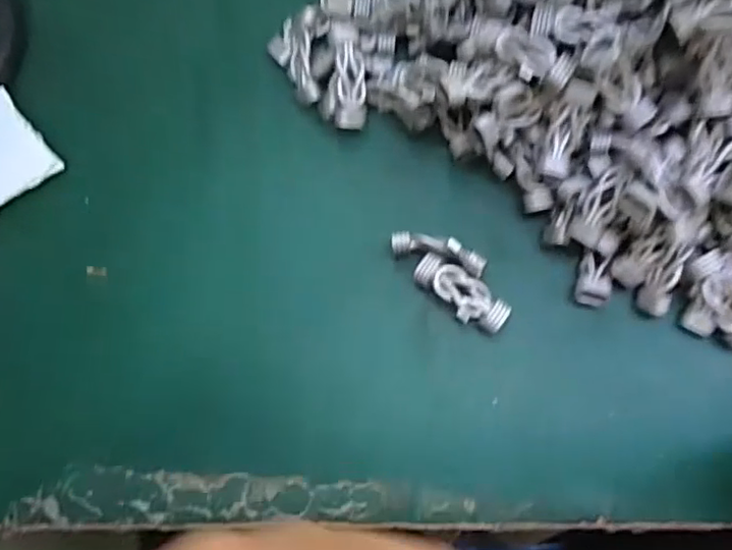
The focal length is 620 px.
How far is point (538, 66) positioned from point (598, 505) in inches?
7.37

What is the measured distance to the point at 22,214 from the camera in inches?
12.32

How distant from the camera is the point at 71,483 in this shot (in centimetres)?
28.1

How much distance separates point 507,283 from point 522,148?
0.064 metres

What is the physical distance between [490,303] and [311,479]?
0.351 feet

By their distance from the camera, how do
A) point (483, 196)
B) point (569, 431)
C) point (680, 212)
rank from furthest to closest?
point (483, 196) > point (569, 431) > point (680, 212)

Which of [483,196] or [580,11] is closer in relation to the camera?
[580,11]

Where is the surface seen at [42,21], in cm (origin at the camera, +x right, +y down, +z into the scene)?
(-16.0, -12.8, 33.1)

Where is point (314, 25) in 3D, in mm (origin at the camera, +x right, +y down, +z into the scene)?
(-23, -121, 303)

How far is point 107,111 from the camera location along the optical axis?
12.56 inches

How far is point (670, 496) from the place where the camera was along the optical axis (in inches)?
9.91

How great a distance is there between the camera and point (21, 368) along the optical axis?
29.6 cm

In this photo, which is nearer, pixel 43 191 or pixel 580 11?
pixel 580 11

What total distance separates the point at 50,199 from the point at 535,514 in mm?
263

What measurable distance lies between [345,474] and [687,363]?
0.158 meters

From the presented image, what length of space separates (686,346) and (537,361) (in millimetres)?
68

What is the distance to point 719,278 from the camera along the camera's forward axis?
0.831ft

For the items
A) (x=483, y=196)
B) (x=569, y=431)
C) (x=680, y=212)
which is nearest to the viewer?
(x=680, y=212)

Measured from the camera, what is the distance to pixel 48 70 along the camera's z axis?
0.323 meters

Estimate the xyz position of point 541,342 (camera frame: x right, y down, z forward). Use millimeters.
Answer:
(80, 31, 275)

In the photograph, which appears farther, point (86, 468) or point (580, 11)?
point (86, 468)

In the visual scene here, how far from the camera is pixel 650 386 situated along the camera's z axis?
0.867 feet

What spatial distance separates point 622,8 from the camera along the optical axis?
0.248 metres
